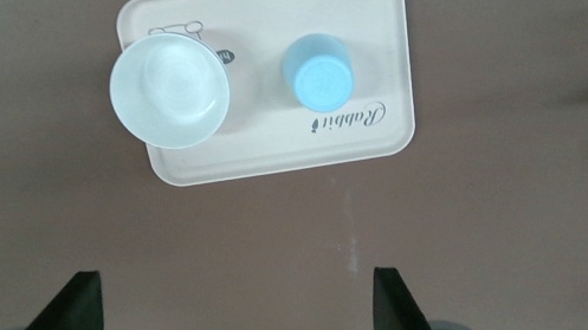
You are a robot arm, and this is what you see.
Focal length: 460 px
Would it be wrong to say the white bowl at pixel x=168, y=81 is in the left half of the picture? no
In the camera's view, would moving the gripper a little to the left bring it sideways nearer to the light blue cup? no
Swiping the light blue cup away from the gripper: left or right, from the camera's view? right
